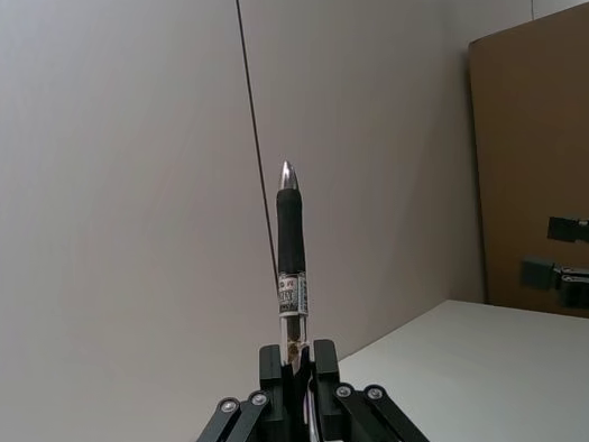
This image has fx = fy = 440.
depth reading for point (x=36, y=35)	0.403m
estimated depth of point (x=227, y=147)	0.547m
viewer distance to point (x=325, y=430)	0.146m
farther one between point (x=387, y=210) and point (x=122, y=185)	point (x=387, y=210)
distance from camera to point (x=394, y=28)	0.773m
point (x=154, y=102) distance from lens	0.483m
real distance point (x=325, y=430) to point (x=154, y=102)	0.425m
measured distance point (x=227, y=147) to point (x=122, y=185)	0.141m
